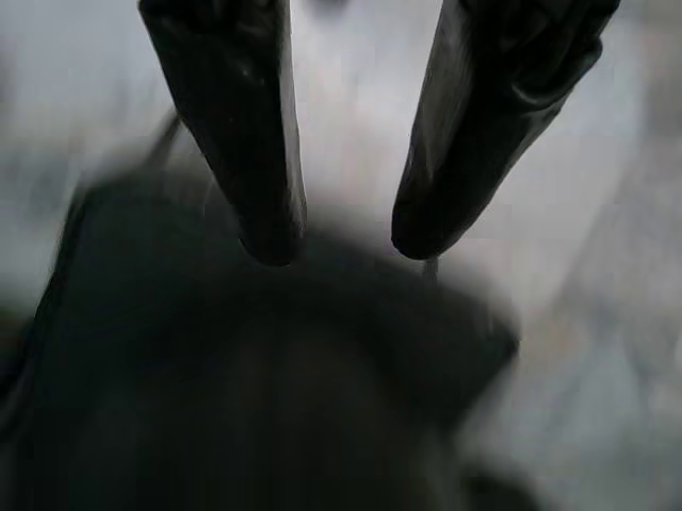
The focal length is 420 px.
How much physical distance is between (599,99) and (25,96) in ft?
2.773

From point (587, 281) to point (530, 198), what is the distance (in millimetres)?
199

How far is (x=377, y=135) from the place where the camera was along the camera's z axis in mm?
644

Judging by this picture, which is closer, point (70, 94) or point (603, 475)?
point (70, 94)

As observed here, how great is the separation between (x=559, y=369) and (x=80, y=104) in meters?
0.931

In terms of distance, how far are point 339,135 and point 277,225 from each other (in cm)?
58.5

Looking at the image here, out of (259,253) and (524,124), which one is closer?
(524,124)

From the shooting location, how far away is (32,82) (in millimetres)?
574

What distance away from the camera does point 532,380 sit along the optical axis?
2.639 feet

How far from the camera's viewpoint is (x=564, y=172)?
671 millimetres

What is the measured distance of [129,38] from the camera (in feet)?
1.866

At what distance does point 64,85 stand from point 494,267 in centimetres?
70.9

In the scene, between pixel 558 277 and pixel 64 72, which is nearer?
pixel 64 72

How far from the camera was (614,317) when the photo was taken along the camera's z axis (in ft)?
2.531

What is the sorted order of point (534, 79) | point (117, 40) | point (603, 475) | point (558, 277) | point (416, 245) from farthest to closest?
1. point (603, 475)
2. point (558, 277)
3. point (117, 40)
4. point (416, 245)
5. point (534, 79)

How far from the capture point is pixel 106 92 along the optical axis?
588 mm

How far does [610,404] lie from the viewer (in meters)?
0.845

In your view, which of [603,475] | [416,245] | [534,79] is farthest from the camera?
[603,475]

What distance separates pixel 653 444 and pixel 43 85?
130.9 cm

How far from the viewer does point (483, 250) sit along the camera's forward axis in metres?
0.697

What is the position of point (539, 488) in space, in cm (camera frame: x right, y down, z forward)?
(43.2, 49.3, 89.1)

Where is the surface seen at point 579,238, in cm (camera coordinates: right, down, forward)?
(40.8, -3.7, 70.7)

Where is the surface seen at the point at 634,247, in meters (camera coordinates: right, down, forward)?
(0.516, -0.023, 0.723)
